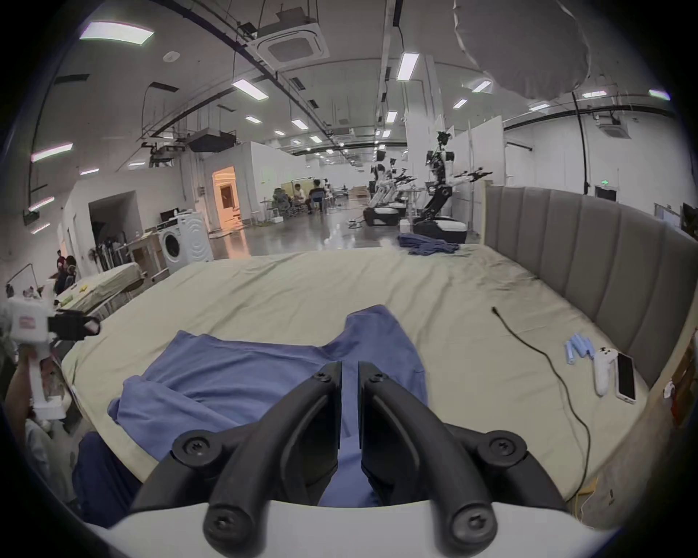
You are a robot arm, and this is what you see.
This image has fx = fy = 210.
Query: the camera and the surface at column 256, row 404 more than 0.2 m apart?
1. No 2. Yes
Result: 2
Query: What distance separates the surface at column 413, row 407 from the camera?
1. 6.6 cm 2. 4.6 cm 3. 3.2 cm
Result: 1
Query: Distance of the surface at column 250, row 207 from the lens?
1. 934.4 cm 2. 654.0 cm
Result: 2
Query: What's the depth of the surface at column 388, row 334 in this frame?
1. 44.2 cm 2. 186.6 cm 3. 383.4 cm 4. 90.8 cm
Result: 1
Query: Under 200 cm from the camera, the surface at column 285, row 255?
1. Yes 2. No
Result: 1
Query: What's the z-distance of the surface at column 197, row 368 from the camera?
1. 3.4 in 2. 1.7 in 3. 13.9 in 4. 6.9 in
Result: 3
